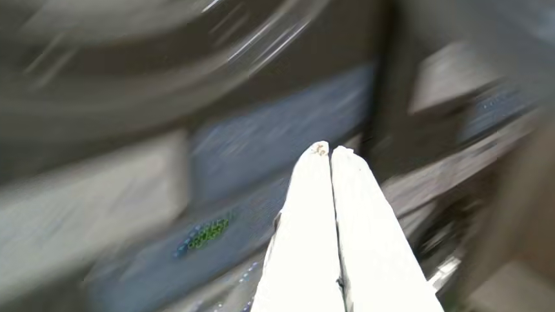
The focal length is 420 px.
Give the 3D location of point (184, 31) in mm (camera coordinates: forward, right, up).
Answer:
(391, -84, 111)

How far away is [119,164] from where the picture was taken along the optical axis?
39.4cm

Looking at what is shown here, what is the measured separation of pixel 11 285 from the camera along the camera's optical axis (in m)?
0.35

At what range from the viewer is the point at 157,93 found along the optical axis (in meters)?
0.40

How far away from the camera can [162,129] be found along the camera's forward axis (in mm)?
415

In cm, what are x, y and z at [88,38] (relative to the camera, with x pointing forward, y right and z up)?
(33.5, -14.6, 9.0)

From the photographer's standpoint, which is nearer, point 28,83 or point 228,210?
point 28,83

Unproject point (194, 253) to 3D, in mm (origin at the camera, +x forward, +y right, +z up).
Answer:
(514, -102, -119)

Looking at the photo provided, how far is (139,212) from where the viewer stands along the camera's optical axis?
1.409 ft

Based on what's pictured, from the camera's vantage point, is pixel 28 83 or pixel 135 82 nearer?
pixel 28 83

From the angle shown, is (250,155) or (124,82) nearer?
(124,82)

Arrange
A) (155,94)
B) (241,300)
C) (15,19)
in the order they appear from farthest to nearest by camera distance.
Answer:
1. (241,300)
2. (155,94)
3. (15,19)

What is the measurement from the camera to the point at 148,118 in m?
0.40

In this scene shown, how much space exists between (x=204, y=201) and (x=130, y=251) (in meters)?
0.10

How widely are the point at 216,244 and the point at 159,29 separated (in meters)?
0.28

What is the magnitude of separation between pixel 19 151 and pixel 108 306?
0.20m

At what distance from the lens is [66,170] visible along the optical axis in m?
0.36

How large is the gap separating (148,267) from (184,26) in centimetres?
25.8

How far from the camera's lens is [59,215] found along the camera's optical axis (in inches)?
14.42

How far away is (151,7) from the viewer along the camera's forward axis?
36.1cm

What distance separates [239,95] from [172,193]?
0.420ft

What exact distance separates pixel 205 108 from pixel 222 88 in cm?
2.8

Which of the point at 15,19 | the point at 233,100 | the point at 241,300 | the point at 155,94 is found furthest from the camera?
the point at 241,300
